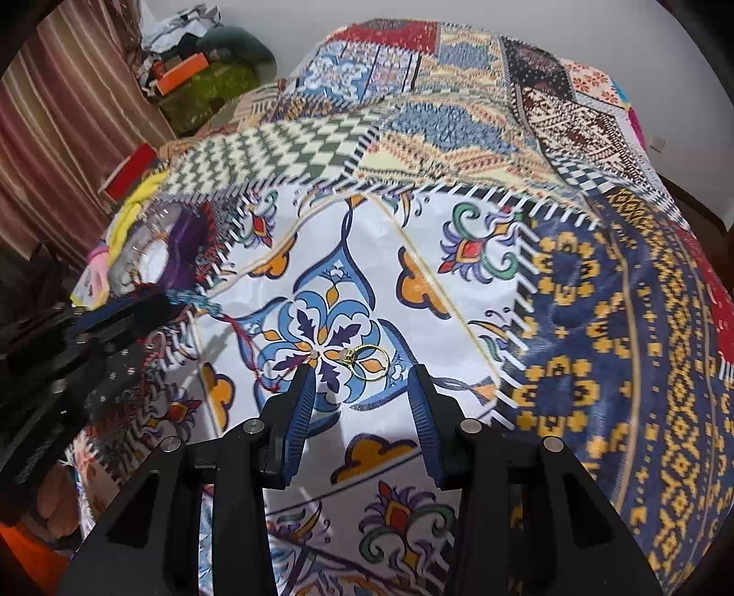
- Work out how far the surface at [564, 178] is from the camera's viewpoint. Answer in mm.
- 200 millimetres.
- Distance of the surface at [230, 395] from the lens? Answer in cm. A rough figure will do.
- 14 centimetres.
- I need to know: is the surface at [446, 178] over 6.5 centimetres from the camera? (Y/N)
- Y.
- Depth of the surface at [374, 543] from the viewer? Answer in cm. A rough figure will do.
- 10 centimetres.
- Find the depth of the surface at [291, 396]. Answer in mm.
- 94 millimetres.
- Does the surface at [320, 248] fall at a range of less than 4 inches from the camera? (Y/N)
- N.
